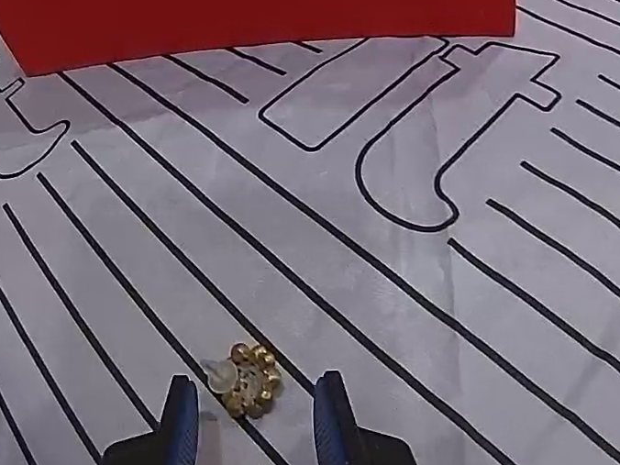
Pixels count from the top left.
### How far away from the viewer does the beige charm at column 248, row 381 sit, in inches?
5.6 inches

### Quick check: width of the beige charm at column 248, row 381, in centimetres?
1.7 centimetres

